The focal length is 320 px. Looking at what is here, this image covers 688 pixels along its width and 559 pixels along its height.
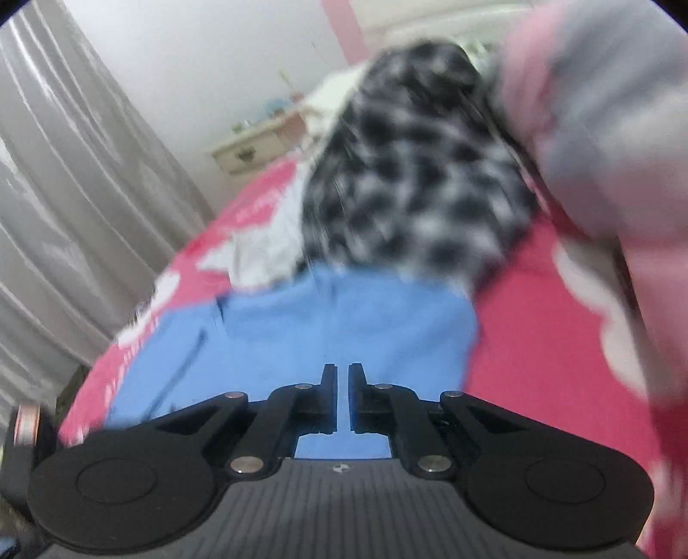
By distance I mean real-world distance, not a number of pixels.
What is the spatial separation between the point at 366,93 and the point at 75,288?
4.534 ft

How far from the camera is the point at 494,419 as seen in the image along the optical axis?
0.244 feet

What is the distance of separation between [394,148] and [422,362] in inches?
9.68

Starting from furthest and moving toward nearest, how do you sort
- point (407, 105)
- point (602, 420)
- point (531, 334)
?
point (407, 105) > point (531, 334) > point (602, 420)

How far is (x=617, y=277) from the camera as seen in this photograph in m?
0.209

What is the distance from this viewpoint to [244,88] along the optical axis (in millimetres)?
1303

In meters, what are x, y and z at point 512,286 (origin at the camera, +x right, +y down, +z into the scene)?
(0.155, -0.007, 0.263)

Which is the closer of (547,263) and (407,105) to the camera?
(547,263)

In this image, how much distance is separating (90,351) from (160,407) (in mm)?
1169

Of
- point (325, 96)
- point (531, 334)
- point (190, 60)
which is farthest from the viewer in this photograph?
point (190, 60)

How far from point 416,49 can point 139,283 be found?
57.14 inches

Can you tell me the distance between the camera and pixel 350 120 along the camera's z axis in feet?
1.232

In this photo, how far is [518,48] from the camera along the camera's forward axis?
20.1cm

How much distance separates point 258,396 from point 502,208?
305 millimetres

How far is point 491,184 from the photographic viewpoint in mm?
293

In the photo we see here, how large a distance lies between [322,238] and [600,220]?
0.968 feet

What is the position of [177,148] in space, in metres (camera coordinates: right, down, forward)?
(-0.822, -0.729, 1.336)

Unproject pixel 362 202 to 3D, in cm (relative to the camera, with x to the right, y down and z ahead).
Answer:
(2.4, -10.8, 37.0)

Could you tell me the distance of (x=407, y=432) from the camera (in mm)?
72

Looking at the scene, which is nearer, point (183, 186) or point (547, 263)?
point (547, 263)

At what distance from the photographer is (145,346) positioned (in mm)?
458

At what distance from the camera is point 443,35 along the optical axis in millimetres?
755

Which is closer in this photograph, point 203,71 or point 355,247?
point 355,247
